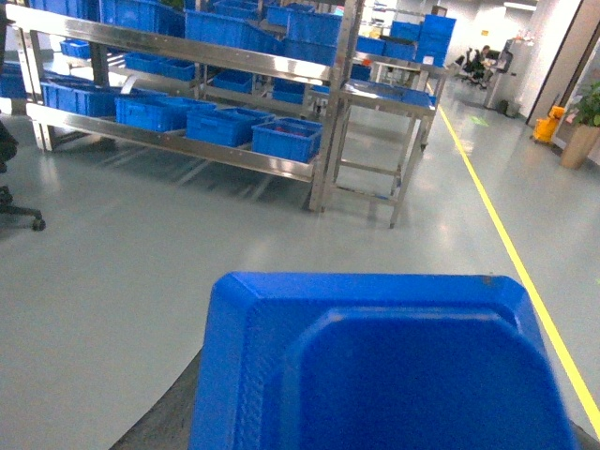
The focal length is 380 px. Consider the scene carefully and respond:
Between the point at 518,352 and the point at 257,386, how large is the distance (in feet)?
0.14

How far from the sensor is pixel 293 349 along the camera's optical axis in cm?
5.6

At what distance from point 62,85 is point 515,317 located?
114.68 inches

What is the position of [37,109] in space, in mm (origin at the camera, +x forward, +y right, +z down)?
(2376, -1710, -788)

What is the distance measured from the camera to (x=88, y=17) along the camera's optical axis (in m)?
2.11

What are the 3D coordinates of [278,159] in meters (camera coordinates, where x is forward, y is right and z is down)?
(2.229, -0.173, -0.435)

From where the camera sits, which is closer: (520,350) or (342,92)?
(520,350)

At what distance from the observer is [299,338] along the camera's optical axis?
0.185 ft

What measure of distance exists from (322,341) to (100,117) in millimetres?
2753

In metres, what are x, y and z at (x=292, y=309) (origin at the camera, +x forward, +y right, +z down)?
(0.073, -0.003, 0.015)

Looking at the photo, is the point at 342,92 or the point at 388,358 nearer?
the point at 388,358

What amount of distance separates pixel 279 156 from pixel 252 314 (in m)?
2.22

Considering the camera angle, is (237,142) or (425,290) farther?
(237,142)

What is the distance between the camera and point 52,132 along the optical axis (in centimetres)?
261.2

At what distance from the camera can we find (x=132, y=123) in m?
2.31

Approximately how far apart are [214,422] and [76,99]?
277.7 cm

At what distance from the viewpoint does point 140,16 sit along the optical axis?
201.8cm

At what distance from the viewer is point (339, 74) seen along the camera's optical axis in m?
2.06

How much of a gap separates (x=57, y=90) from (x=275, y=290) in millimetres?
2866

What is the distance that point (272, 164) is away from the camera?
2.25 meters

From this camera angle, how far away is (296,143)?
218.4 cm
